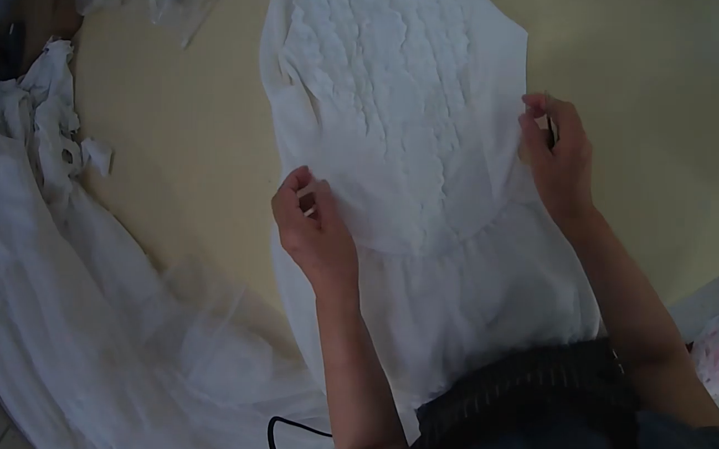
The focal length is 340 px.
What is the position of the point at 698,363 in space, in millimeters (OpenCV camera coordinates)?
(1801, 793, 1031)

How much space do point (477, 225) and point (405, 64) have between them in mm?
216

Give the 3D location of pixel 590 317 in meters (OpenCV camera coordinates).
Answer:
(0.339, 0.143, 0.410)

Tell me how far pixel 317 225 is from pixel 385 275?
5.29 inches

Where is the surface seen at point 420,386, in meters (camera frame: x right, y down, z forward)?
(0.084, 0.244, 0.465)

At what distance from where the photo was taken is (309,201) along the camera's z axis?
0.40m

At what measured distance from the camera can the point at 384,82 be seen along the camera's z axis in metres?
0.38

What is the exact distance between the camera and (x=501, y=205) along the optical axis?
0.39 metres

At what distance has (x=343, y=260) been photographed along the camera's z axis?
0.34 metres

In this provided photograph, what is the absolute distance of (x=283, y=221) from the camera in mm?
351

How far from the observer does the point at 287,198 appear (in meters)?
0.35

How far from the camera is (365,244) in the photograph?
0.43 m

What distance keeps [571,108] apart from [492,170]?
124mm

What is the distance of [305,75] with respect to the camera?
36.5cm

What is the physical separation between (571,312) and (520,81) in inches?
12.74

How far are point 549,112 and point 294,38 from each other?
0.30m

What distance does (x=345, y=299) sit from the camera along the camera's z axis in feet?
1.11
